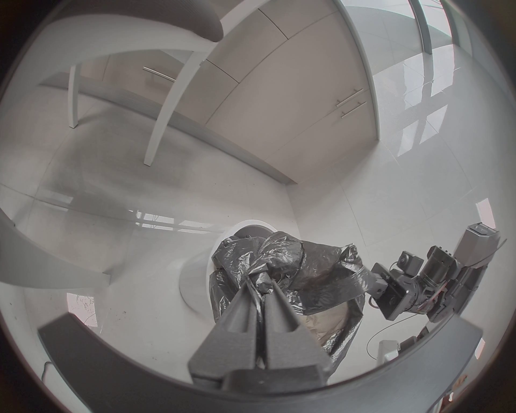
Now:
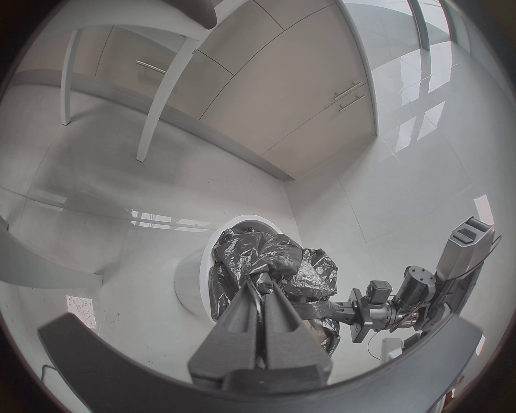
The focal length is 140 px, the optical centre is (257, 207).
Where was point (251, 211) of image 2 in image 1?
[253, 215]
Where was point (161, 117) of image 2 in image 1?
[169, 123]
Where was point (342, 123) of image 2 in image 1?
[344, 128]
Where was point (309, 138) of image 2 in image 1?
[311, 143]
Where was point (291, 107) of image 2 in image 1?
[294, 113]
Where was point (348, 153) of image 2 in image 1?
[350, 158]
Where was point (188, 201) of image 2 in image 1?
[193, 204]
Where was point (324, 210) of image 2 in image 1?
[325, 214]
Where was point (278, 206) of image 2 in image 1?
[280, 210]
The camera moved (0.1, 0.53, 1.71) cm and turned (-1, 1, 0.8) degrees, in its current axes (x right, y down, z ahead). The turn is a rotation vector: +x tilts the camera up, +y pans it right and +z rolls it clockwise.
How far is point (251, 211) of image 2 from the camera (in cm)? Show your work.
Match in image 1: (253, 215)
Lens distortion: small
Without the rotation = (253, 215) rotated by (1, -1, -0.8) degrees = (251, 213)
Shift in y = 213 - 211 = 2 px, too small to triangulate
Depth by eye ≈ 68.3 cm
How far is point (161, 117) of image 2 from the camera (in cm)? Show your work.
Match in image 1: (169, 123)
Lens distortion: too large to triangulate
Depth by eye ≈ 46.8 cm
